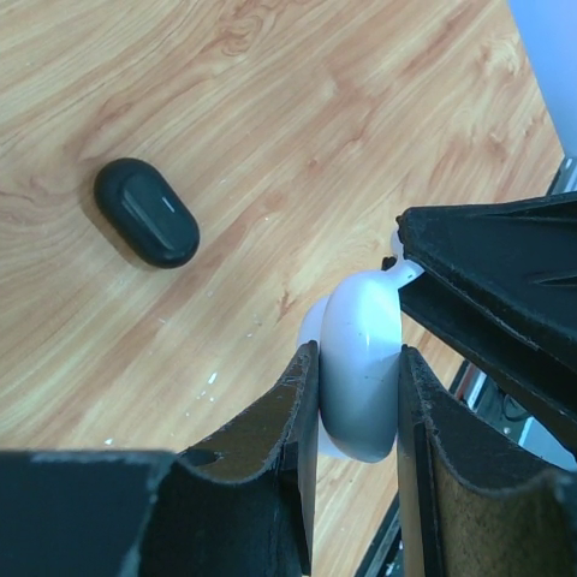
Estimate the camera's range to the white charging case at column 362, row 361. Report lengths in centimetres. Roughly 13.2cm
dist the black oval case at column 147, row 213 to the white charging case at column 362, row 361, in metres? Roughly 0.201m
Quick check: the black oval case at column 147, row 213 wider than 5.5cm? No
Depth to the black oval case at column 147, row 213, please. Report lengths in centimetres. Roughly 28.3cm
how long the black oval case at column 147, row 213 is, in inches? Roughly 2.6in
